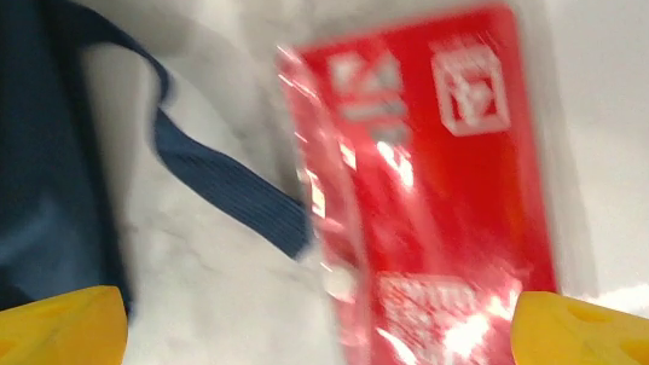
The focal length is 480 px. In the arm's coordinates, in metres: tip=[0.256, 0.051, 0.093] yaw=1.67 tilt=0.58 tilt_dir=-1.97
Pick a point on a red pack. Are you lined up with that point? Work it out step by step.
Red pack: pixel (411, 114)
Going straight down, the gripper lands at: (429, 211)
Error right in the image ≈ -0.007 m
Error up in the image ≈ 0.031 m
Image right, in the arm's axes = (cos(yaw), sin(yaw)) = (cos(1.67), sin(1.67)) = (-0.099, 0.995)
Image up, in the arm's axes = (-sin(yaw), cos(yaw)) = (-0.995, -0.099)
Move = error right × image right + error up × image up = -0.007 × (-0.099, 0.995) + 0.031 × (-0.995, -0.099) = (-0.030, -0.010) m
New position = tip + move = (0.256, 0.051) + (-0.030, -0.010) = (0.226, 0.041) m
Distance to move = √((-0.030)² + (-0.010)²) = 0.032 m
Lined up (within 0.02 m)? 0.032 ≥ 0.02, so no
